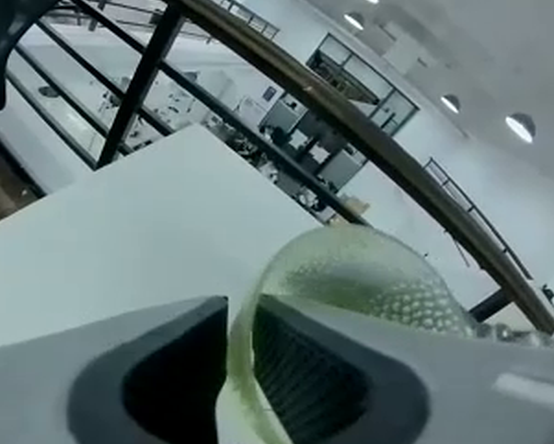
Is the spot at pixel (343, 209) more distant from the camera than 0.4 m? Yes or no?
Answer:
yes
How much more remote from the camera is the spot at pixel (319, 93) than the spot at pixel (172, 209)? I need it in metres. A rough figure will do.
Answer:
0.23 m
Please tell me the depth of the spot at pixel (10, 144) as seen from the camera. I need it in metres. A rough figure will do.
Answer:
0.87 m
Find the depth of the spot at pixel (230, 277). I need it in metres. A rough figure will do.
Answer:
0.41 m
Depth ordering question: the spot at pixel (190, 269) in front of the spot at pixel (85, 284) relative to the camera? Yes or no?
Answer:
no
Estimate the distance that separates the spot at pixel (190, 269) and the spot at pixel (172, 209). I need it in metres. A rough figure will do.
Answer:
0.10 m
